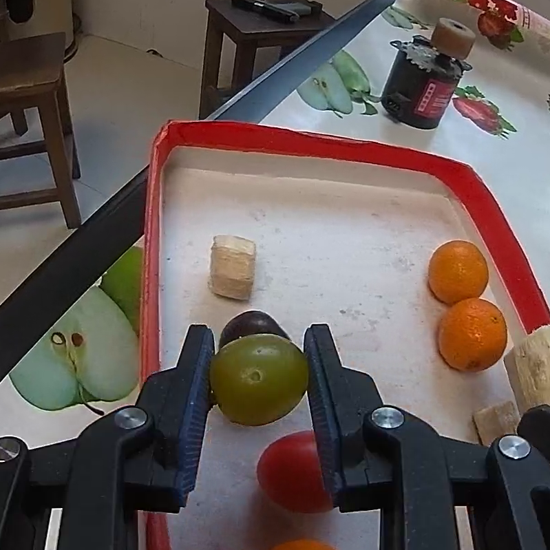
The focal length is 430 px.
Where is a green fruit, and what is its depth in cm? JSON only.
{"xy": [261, 374], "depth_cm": 10.3}
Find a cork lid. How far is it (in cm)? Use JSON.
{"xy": [451, 38], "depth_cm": 27.9}
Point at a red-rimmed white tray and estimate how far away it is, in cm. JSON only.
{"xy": [345, 221], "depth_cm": 23.4}
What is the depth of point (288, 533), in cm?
12.7
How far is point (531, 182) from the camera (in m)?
0.318
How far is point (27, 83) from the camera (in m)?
0.768
